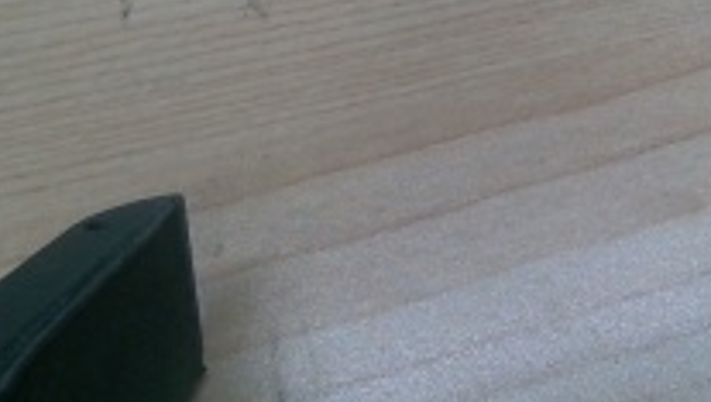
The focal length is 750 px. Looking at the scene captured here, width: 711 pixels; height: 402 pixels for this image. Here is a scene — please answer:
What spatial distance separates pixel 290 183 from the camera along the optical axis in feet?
0.370

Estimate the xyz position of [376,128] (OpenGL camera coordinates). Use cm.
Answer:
(0.3, 1.1, -11.5)

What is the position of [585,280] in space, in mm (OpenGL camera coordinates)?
(32, -11, -100)

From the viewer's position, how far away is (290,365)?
0.101m

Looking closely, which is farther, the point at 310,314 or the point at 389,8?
the point at 389,8

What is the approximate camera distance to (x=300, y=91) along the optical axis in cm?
11.9

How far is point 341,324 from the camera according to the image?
10.3cm

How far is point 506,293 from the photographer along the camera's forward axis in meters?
0.101

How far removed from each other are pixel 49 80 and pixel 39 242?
2.8 centimetres

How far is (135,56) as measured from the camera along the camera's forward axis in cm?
12.6

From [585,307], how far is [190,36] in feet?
0.252

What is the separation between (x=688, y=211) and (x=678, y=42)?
1.17 inches

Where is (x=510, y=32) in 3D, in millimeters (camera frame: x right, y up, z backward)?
(25, 27, -119)

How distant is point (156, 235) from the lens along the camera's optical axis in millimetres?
82

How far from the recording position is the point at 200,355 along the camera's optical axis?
0.336 feet

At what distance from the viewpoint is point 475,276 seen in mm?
103

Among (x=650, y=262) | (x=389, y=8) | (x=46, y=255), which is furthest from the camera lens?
(x=389, y=8)

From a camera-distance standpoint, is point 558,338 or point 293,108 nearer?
point 558,338

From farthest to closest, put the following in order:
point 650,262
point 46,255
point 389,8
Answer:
1. point 389,8
2. point 650,262
3. point 46,255

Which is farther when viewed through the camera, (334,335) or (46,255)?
(334,335)

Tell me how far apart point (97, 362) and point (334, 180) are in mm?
48

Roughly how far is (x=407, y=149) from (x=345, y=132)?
1.0cm
